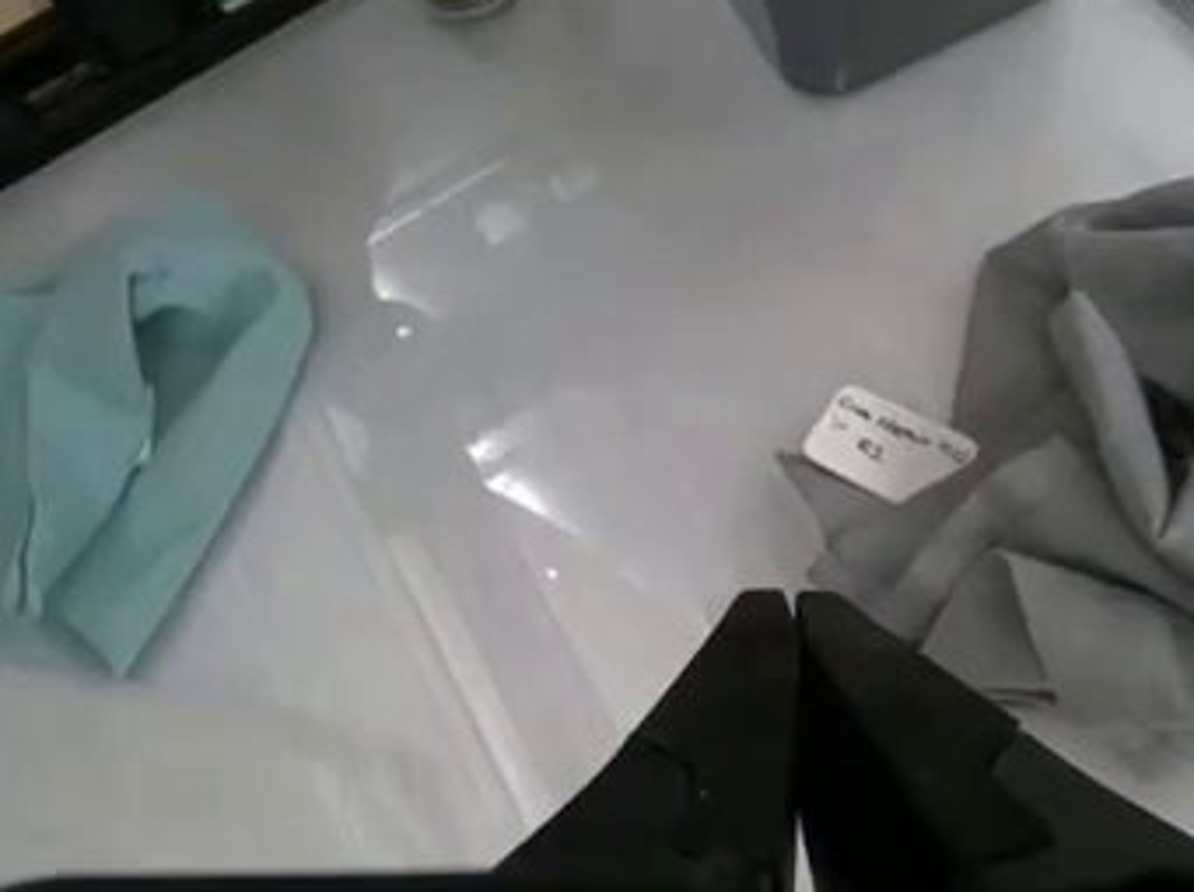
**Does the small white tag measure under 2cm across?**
no

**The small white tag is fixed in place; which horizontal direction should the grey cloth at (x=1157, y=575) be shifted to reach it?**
left

